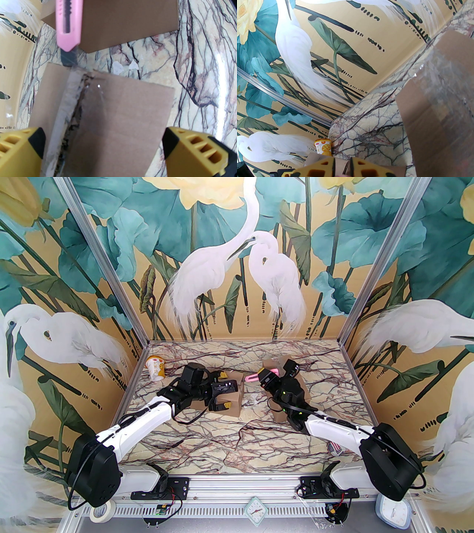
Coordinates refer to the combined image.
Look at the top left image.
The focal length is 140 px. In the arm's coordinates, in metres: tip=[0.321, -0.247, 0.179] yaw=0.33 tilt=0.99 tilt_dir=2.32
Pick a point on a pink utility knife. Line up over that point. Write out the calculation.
Pink utility knife: pixel (68, 16)
Where the gripper would land: (96, 132)
Error right in the picture ≈ -0.015 m
Error up in the picture ≈ 0.096 m
Picture right, in the arm's axes = (cos(yaw), sin(yaw)) = (cos(0.33), sin(0.33)) = (0.946, 0.324)
Picture up, in the arm's axes = (-sin(yaw), cos(yaw)) = (-0.324, 0.946)
Move = error right · picture right + error up · picture up = -0.015 · (0.946, 0.324) + 0.096 · (-0.324, 0.946) = (-0.045, 0.086) m
New position = tip + move = (0.321, -0.247) + (-0.045, 0.086) = (0.276, -0.161) m
Length of the move = √((-0.045)² + 0.086²) = 0.097 m
Already lined up (within 0.02 m)? 0.097 ≥ 0.02, so no
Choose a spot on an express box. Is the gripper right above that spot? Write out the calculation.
Express box: pixel (116, 116)
Where the gripper would land: (96, 132)
Error right in the picture ≈ 0.017 m
Error up in the picture ≈ 0.012 m
Picture right, in the arm's axes = (cos(yaw), sin(yaw)) = (cos(0.33), sin(0.33)) = (0.946, 0.324)
Picture up, in the arm's axes = (-sin(yaw), cos(yaw)) = (-0.324, 0.946)
Move = error right · picture right + error up · picture up = 0.017 · (0.946, 0.324) + 0.012 · (-0.324, 0.946) = (0.012, 0.017) m
New position = tip + move = (0.321, -0.247) + (0.012, 0.017) = (0.333, -0.230) m
Length of the move = √(0.012² + 0.017²) = 0.021 m
Lined up (within 0.02 m)? 0.021 ≥ 0.02, so no
